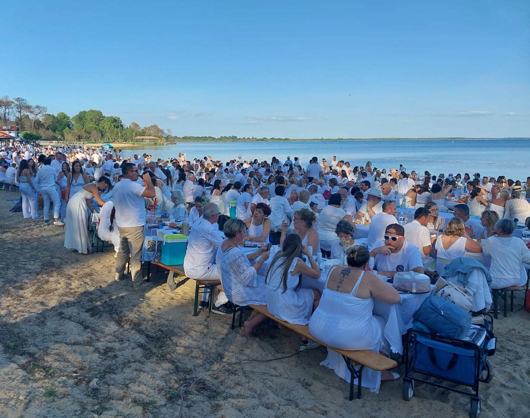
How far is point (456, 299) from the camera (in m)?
3.29
